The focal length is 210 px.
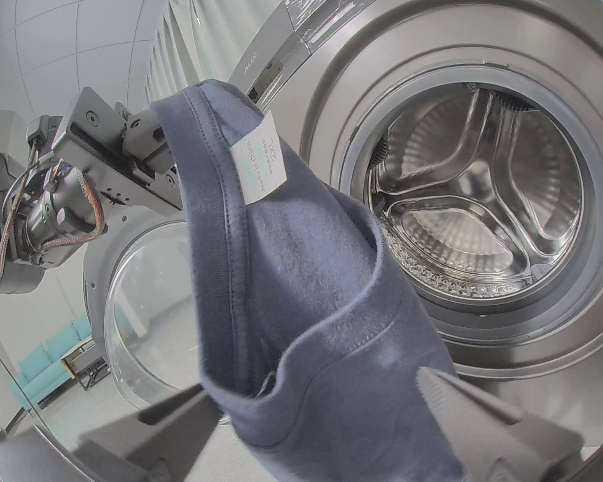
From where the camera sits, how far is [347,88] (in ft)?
0.727

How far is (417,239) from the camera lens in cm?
51.1

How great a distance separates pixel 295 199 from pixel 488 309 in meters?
0.327

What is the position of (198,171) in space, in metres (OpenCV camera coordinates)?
(-0.050, -0.034, 0.098)

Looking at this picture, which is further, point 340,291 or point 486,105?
point 486,105

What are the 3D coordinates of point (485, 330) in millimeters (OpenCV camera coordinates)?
(229, 110, 195)

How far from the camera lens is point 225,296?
91mm

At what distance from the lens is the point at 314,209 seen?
0.310 feet

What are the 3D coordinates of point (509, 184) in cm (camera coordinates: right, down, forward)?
(40.5, -12.5, 30.3)

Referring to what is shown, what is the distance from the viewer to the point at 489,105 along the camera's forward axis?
285 millimetres

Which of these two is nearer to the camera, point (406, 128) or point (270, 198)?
point (270, 198)

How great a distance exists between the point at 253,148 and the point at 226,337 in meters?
0.084

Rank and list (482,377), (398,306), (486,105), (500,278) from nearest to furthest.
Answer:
(398,306), (482,377), (486,105), (500,278)

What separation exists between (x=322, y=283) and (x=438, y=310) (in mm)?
287

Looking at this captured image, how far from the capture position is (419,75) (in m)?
0.158

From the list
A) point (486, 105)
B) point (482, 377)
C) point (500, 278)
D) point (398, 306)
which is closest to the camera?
point (398, 306)

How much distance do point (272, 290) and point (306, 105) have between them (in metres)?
0.262

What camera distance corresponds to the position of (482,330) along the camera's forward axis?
19.9cm

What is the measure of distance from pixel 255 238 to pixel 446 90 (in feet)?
0.704

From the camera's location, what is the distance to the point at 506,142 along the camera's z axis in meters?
0.282

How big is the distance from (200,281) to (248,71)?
1.187 ft

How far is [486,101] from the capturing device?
288 mm

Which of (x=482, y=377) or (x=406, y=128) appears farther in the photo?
(x=406, y=128)
